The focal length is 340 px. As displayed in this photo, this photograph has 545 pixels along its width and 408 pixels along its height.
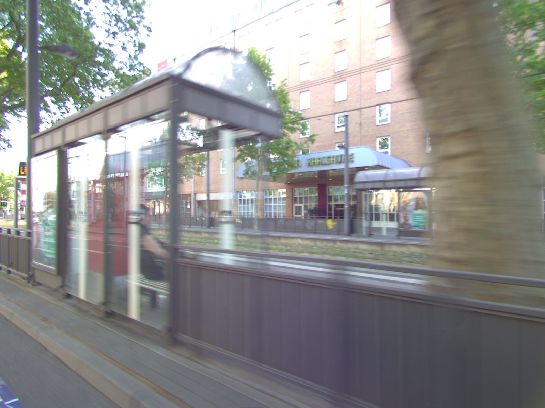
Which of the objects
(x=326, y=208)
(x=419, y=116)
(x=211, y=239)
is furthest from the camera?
(x=326, y=208)

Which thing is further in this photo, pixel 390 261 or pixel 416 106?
pixel 390 261

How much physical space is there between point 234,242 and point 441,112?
48.9 feet

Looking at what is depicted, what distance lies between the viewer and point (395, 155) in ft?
93.9

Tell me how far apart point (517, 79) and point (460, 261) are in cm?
940

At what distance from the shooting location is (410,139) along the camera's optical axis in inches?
1100

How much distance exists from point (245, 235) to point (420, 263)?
9.62 m

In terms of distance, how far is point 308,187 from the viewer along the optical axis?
33689 millimetres

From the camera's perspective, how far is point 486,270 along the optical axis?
9139 millimetres

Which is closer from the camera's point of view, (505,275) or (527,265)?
(505,275)

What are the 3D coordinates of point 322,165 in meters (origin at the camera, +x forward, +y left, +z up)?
(24.43, -3.50, 2.66)

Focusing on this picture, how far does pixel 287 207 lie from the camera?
35.1m

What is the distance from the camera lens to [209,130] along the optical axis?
5424 mm

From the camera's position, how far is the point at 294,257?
38.3 feet

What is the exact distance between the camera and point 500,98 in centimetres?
248

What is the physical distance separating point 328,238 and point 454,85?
1308 cm

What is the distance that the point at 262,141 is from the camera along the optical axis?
4306 mm

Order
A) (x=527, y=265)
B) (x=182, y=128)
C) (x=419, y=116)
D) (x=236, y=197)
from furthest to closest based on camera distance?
(x=527, y=265) > (x=236, y=197) > (x=182, y=128) > (x=419, y=116)

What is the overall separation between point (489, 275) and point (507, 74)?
7595 mm

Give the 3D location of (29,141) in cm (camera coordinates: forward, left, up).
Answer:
(639, 477, 118)

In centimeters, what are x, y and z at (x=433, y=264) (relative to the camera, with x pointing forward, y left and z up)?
(1019, -469, -171)

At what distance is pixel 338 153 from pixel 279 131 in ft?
64.7

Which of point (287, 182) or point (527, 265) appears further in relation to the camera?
point (287, 182)
